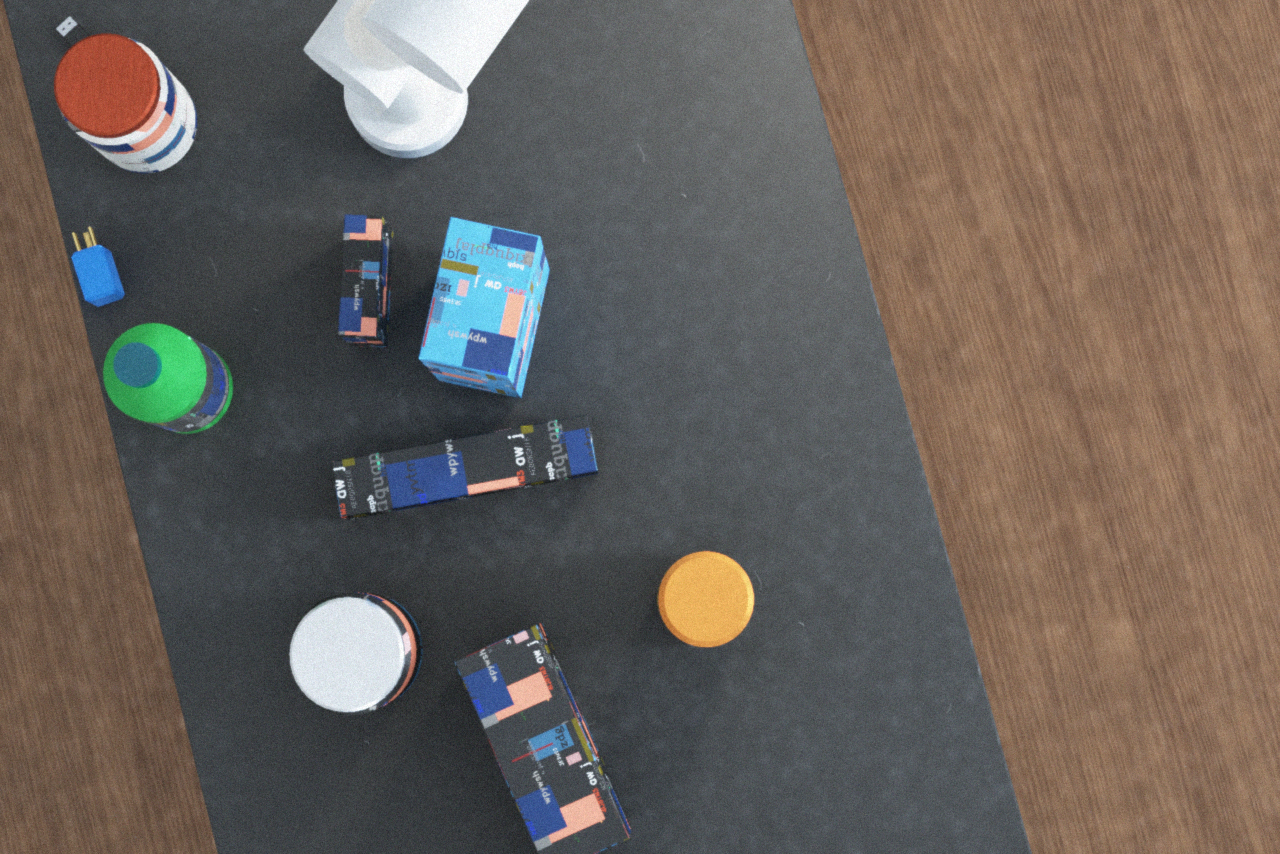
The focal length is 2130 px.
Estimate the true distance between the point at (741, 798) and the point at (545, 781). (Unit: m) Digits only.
0.17

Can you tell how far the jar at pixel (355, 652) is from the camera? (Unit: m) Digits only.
1.49

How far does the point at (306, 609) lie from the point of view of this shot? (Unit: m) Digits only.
1.59

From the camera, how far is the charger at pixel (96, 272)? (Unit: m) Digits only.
1.58

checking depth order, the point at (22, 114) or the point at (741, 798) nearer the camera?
point at (741, 798)

